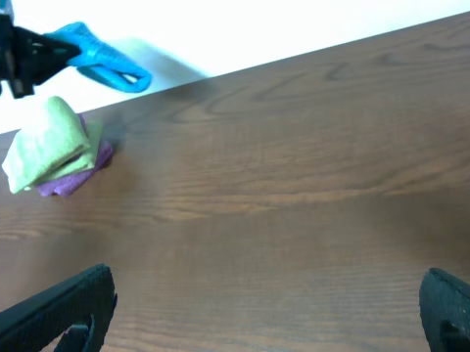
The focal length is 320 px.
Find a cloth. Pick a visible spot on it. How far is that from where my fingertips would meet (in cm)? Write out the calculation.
Where the fingertips would meet: at (263, 291), depth ≈ 9.5 cm
Cloth: at (50, 141), depth ≈ 56.9 cm
Ahead = object depth − fingertip depth = 56.9 − 9.5 = 47.4 cm
Right of the fingertips ≈ -38.6 cm
Down from the fingertips ≈ -9.5 cm
Distance = √(ahead² + right² + down²) = √(47.4² + (-38.6)² + (-9.5)²) = 61.9 cm
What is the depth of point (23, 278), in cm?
52.3
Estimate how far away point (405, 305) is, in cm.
32.0
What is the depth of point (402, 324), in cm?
31.2
